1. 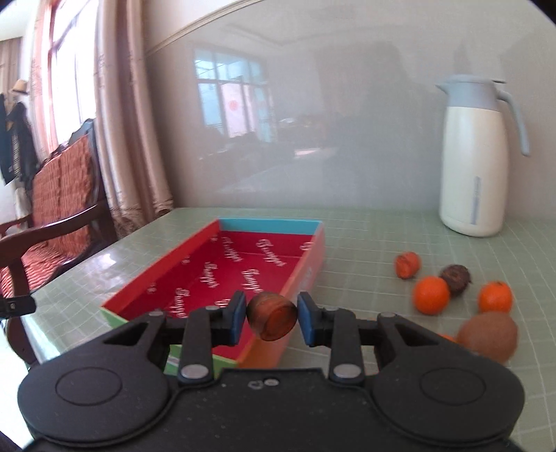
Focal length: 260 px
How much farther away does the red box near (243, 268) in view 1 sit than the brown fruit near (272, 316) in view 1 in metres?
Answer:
0.239
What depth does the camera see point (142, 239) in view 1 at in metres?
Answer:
0.511
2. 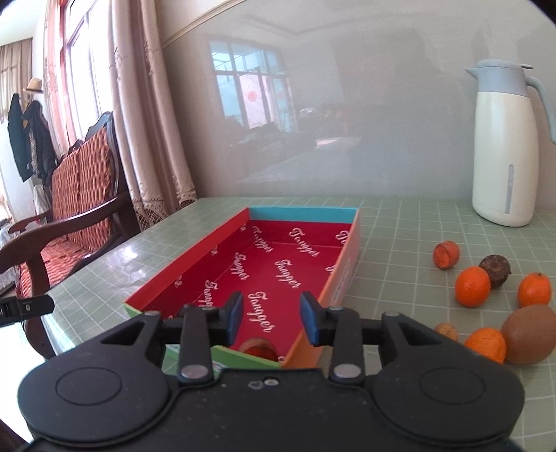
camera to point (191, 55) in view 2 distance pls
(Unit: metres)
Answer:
0.571
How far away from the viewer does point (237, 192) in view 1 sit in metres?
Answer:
0.658
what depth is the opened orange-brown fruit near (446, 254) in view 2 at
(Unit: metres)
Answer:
0.239
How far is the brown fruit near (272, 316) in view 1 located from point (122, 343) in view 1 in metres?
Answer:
0.067
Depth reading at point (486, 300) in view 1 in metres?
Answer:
0.181
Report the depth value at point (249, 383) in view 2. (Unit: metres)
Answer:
0.053
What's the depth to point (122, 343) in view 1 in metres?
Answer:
0.071
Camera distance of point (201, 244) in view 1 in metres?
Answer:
0.356
